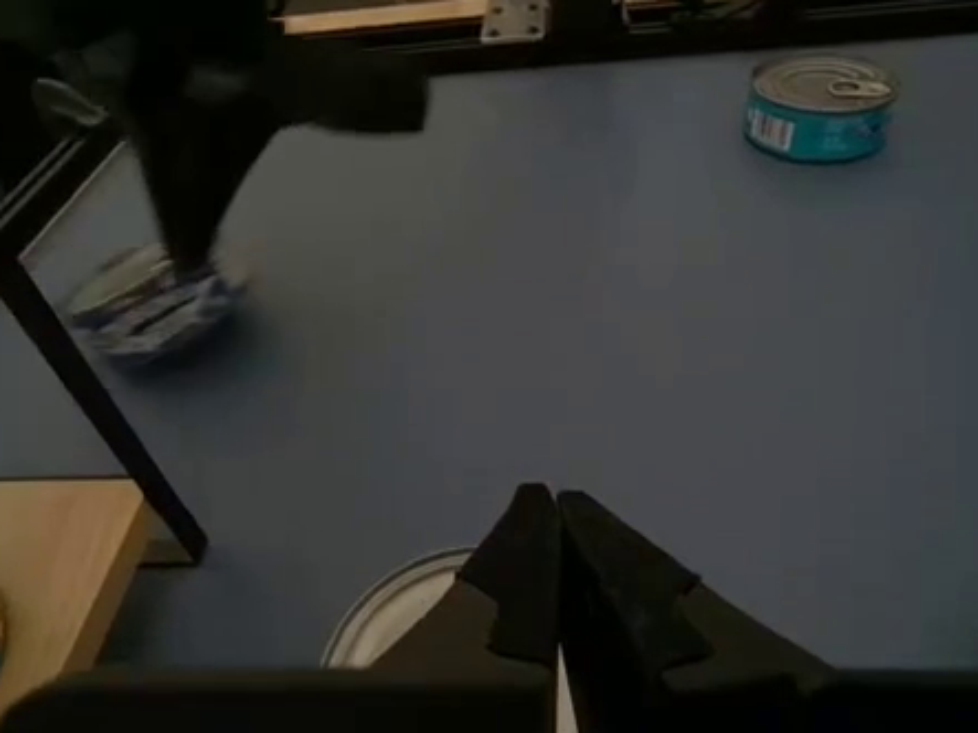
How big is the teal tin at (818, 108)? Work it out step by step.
True size: about 7.9 cm
Edge pixels: (747, 108), (890, 108)
Apparent size = 890 - 747 = 143 px
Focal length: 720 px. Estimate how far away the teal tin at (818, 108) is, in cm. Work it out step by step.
Depth = focal length * true size / apparent size = 720 * 7.9 / 143 = 39.8 cm
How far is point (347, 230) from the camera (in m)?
0.423
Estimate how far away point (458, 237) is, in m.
0.406
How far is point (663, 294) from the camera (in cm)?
35.4
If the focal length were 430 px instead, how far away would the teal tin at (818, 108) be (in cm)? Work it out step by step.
Depth = focal length * true size / apparent size = 430 * 7.9 / 143 = 23.8 cm
